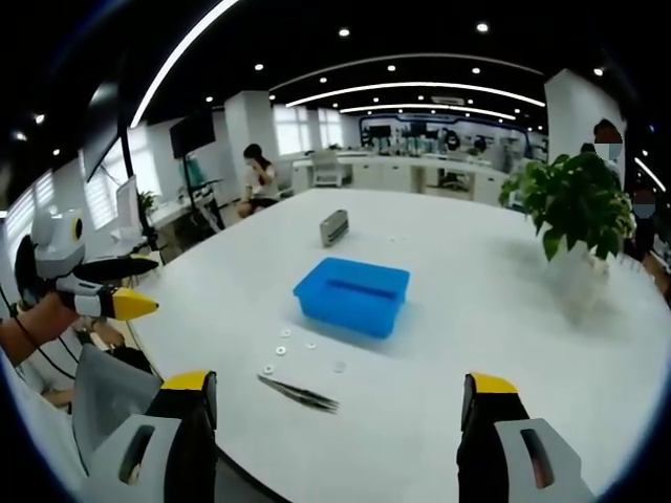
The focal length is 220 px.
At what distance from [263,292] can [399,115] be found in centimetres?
647.1

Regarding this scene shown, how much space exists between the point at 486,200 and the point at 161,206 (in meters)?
4.237

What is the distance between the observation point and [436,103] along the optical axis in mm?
4188

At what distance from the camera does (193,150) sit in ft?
4.591

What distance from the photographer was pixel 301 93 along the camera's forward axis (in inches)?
167.06

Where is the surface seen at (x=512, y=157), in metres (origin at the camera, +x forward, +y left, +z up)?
(2.148, -2.499, 1.594)

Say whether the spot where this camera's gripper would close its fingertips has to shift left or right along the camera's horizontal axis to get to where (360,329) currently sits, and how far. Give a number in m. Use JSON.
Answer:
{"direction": "right", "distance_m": 0.030}

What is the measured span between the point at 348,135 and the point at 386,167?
423.5 centimetres

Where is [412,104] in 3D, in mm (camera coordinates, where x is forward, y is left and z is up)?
(4521, -2006, 4425)

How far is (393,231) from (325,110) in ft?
22.620

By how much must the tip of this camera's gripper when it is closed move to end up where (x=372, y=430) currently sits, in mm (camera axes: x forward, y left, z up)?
(76, -35, -122)

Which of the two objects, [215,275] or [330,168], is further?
[330,168]

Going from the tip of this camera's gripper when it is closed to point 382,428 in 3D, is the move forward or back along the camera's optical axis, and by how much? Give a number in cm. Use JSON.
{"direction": "forward", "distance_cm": 7.7}

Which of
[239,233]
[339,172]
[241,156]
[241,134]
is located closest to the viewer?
[239,233]

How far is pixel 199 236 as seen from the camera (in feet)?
7.082

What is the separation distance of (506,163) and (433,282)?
124.97 inches

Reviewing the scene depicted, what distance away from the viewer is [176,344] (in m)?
0.323

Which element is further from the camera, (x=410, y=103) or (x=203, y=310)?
(x=410, y=103)

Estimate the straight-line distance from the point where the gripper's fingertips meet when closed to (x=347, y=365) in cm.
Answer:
17.6

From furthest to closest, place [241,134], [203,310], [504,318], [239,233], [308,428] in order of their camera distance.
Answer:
[241,134] → [239,233] → [203,310] → [504,318] → [308,428]

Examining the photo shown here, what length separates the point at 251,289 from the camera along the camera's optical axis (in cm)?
45.8

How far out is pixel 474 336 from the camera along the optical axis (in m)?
0.292

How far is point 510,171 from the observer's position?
7.306ft

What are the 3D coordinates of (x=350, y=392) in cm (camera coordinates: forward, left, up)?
(24.9, -1.6, -15.6)

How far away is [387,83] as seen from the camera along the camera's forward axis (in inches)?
136.97

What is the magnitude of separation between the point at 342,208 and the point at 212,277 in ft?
1.881

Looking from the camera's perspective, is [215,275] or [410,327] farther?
[215,275]
